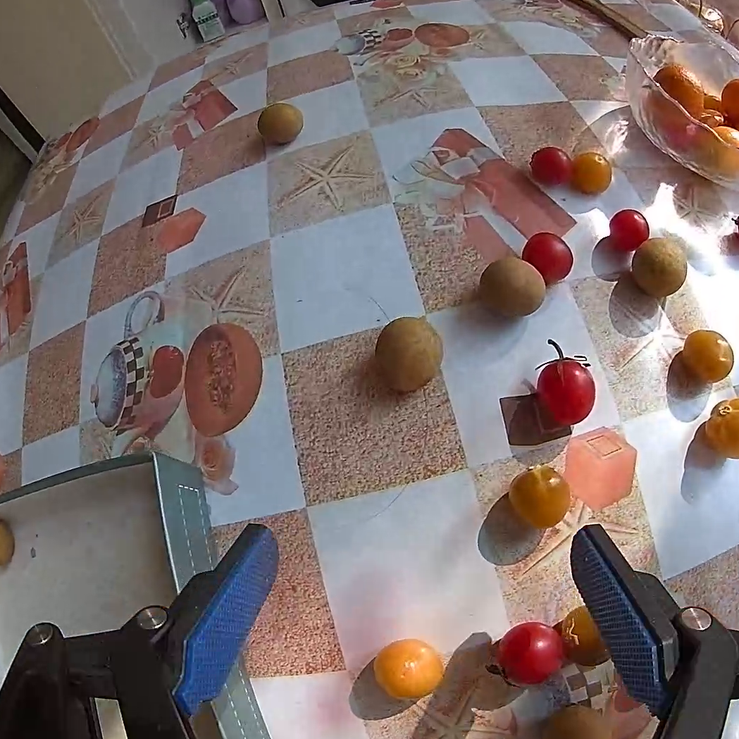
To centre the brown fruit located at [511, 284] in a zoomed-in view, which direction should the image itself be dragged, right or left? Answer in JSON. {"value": "left"}
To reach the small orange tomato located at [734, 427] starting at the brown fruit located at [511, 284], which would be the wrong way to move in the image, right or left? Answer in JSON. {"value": "left"}
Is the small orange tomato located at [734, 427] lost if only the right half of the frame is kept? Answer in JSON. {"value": "no"}
